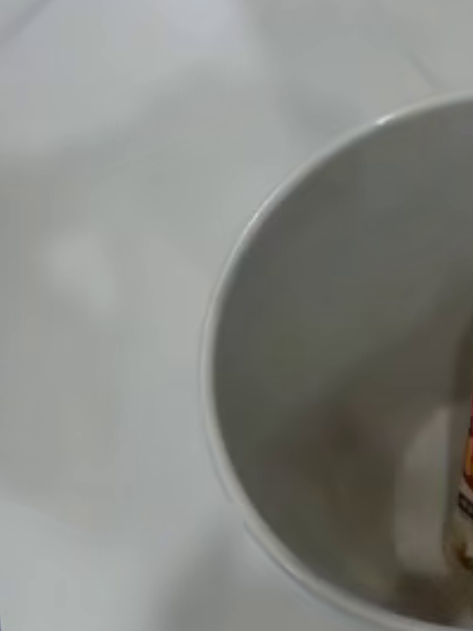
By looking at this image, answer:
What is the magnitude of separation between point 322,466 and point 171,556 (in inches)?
5.34

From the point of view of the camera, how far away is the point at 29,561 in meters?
0.578

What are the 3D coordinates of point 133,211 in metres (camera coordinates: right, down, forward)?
(-0.071, -0.073, 0.678)

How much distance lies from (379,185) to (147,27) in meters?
0.438

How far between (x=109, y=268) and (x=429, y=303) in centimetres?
27.7

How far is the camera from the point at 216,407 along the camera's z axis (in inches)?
12.81

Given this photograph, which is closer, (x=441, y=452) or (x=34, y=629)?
(x=441, y=452)

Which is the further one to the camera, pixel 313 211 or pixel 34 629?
pixel 34 629

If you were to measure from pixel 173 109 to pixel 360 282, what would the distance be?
342mm

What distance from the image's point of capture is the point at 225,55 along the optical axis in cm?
71.9

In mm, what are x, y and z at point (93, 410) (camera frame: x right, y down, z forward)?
(-91, 61, 613)

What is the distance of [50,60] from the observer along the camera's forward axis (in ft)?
2.549

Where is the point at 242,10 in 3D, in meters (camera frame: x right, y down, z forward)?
(0.006, -0.236, 0.735)

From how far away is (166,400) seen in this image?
0.599m

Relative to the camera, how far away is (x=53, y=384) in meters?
0.633

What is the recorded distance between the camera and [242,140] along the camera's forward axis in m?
0.676

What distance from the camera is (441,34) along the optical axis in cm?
66.1

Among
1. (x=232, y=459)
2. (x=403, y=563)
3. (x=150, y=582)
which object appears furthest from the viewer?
(x=150, y=582)

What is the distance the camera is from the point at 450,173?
15.02 inches

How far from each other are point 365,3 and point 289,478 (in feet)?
1.418

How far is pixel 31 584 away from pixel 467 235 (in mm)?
339

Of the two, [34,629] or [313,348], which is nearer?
[313,348]

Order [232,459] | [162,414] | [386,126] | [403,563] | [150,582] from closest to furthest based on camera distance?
[232,459] → [386,126] → [403,563] → [150,582] → [162,414]
